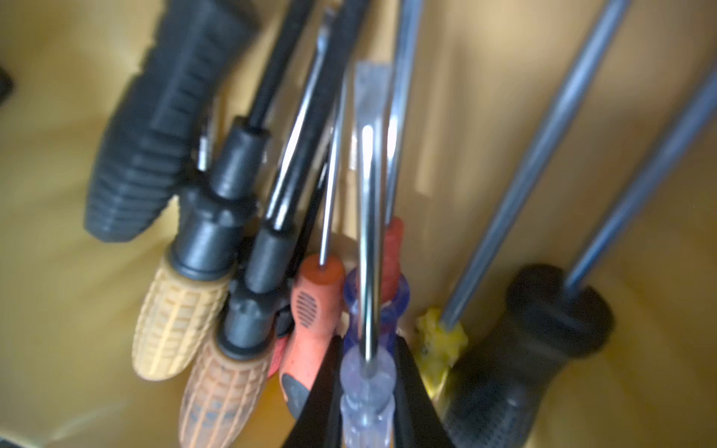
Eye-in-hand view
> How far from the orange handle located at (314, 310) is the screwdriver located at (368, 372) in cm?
2.7
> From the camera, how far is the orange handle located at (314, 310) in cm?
8.8
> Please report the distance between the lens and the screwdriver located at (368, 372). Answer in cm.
7.2
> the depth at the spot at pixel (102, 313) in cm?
9.5
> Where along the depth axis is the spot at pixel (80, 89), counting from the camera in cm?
6.7
